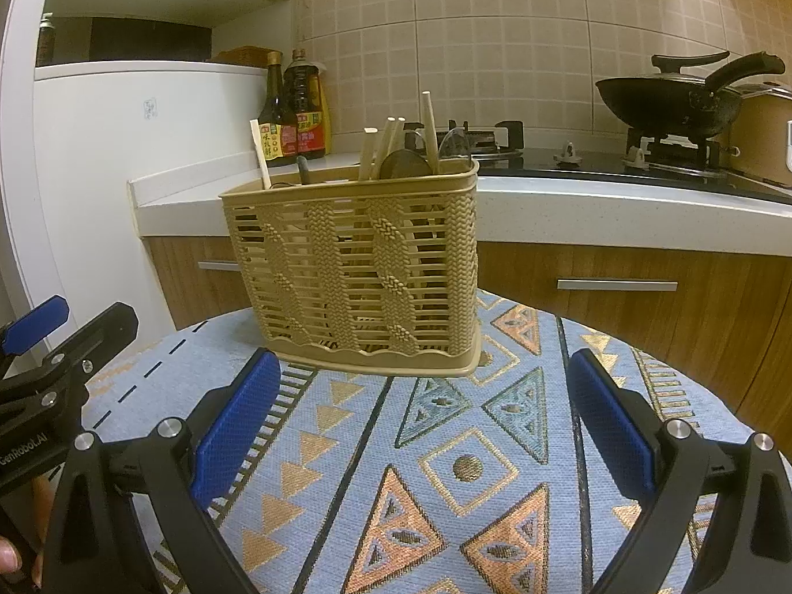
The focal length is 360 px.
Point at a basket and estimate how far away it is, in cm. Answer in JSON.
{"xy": [358, 276], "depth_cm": 23.1}
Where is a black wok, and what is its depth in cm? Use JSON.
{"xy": [663, 104], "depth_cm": 44.9}
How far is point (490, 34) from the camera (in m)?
0.76
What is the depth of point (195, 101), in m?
0.54
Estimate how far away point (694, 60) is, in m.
0.47
